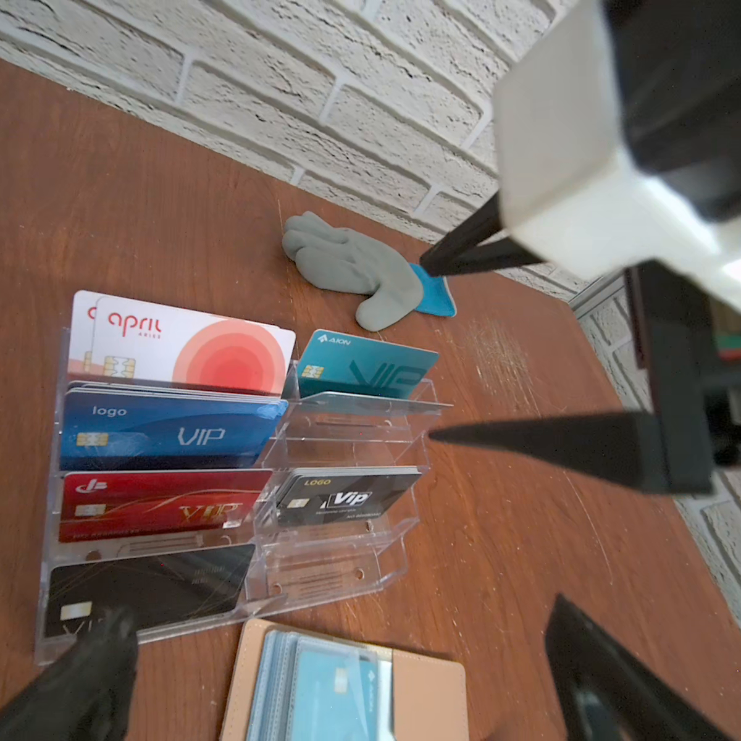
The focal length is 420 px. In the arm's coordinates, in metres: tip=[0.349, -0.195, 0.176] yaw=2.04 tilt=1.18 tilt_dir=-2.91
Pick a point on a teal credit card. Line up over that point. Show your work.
Teal credit card: pixel (349, 364)
Spot straight below the gripper: (175, 684)
Gap right in the picture ~ 0.040 m
Gap up in the picture ~ 0.132 m
Picture right, in the arm's axes = (cos(yaw), sin(yaw)) = (cos(2.04), sin(2.04)) = (-0.452, 0.892)
Picture up, in the arm's axes = (-sin(yaw), cos(yaw)) = (-0.892, -0.452)
Move = gap right * picture right + gap up * picture up = 0.040 * (-0.452, 0.892) + 0.132 * (-0.892, -0.452) = (-0.136, -0.024) m
Goal = tip + move = (0.349, -0.195) + (-0.136, -0.024) = (0.213, -0.219) m
Distance to move = sqrt((-0.136)**2 + (-0.024)**2) = 0.138 m
Lined up to begin with (within 0.02 m)? 0.138 >= 0.02, so no
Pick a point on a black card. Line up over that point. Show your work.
Black card: pixel (171, 588)
Spot straight below the gripper: (175, 684)
Gap right in the picture ~ -0.017 m
Gap up in the picture ~ 0.033 m
Picture right, in the arm's axes = (cos(yaw), sin(yaw)) = (cos(2.04), sin(2.04)) = (-0.452, 0.892)
Picture up, in the arm's axes = (-sin(yaw), cos(yaw)) = (-0.892, -0.452)
Move = gap right * picture right + gap up * picture up = -0.017 * (-0.452, 0.892) + 0.033 * (-0.892, -0.452) = (-0.022, -0.030) m
Goal = tip + move = (0.349, -0.195) + (-0.022, -0.030) = (0.327, -0.225) m
Distance to move = sqrt((-0.022)**2 + (-0.030)**2) = 0.037 m
Lined up to begin with (within 0.02 m)? 0.037 >= 0.02, so no
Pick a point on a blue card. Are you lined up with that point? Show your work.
Blue card: pixel (122, 430)
Spot straight below the gripper: (175, 684)
Gap right in the picture ~ -0.057 m
Gap up in the picture ~ 0.077 m
Picture right, in the arm's axes = (cos(yaw), sin(yaw)) = (cos(2.04), sin(2.04)) = (-0.452, 0.892)
Picture up, in the arm's axes = (-sin(yaw), cos(yaw)) = (-0.892, -0.452)
Move = gap right * picture right + gap up * picture up = -0.057 * (-0.452, 0.892) + 0.077 * (-0.892, -0.452) = (-0.043, -0.086) m
Goal = tip + move = (0.349, -0.195) + (-0.043, -0.086) = (0.306, -0.281) m
Distance to move = sqrt((-0.043)**2 + (-0.086)**2) = 0.096 m
Lined up (within 0.02 m)? 0.096 >= 0.02, so no
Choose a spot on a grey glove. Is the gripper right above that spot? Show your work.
Grey glove: pixel (349, 263)
Spot straight below the gripper: (175, 684)
Gap right in the picture ~ 0.091 m
Gap up in the picture ~ 0.337 m
Picture right, in the arm's axes = (cos(yaw), sin(yaw)) = (cos(2.04), sin(2.04)) = (-0.452, 0.892)
Picture up, in the arm's axes = (-sin(yaw), cos(yaw)) = (-0.892, -0.452)
Move = gap right * picture right + gap up * picture up = 0.091 * (-0.452, 0.892) + 0.337 * (-0.892, -0.452) = (-0.342, -0.071) m
Goal = tip + move = (0.349, -0.195) + (-0.342, -0.071) = (0.007, -0.266) m
Distance to move = sqrt((-0.342)**2 + (-0.071)**2) = 0.349 m
Lined up (within 0.02 m)? 0.349 >= 0.02, so no
